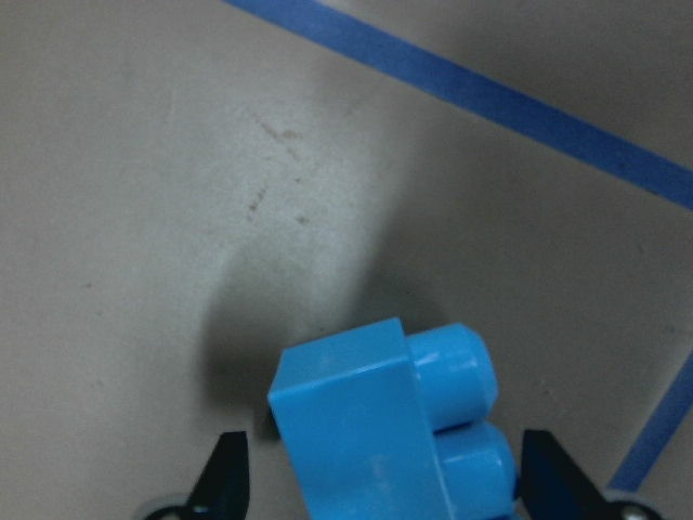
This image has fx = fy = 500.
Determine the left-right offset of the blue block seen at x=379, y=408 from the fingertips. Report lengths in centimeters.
Left by 0.5 cm.
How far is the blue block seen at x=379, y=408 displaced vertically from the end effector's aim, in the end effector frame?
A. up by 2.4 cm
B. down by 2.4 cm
A
